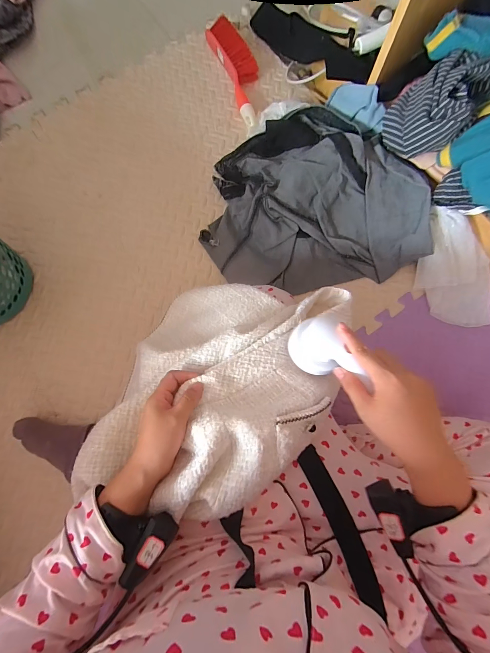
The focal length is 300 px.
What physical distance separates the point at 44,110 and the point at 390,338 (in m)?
1.005

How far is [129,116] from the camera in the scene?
73.8cm

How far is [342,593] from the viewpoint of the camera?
250 millimetres

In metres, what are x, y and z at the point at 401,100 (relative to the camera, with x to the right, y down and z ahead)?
(0.304, -0.438, 0.582)

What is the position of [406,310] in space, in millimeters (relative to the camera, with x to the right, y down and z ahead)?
(341, -33, 635)

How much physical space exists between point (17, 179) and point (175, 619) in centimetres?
88.6

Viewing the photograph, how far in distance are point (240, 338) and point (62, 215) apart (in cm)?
56.2

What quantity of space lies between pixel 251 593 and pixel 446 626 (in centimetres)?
19.8

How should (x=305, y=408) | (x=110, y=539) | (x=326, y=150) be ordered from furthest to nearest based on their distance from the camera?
(x=326, y=150)
(x=305, y=408)
(x=110, y=539)

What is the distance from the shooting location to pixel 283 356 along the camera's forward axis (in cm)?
42.0

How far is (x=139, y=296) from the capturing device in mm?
642

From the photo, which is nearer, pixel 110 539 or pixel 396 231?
pixel 110 539

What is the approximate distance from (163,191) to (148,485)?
610mm

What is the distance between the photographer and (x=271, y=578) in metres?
0.313

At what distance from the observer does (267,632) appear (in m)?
0.206

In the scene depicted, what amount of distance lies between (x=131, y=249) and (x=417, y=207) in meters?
0.599

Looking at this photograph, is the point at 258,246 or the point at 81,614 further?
the point at 258,246

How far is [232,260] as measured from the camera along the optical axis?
0.643 metres

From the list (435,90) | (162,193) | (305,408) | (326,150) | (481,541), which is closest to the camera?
(481,541)

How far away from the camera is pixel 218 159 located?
0.715 m

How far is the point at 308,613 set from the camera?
221 mm

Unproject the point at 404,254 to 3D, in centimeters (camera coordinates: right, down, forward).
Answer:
(32.7, -14.9, 61.6)
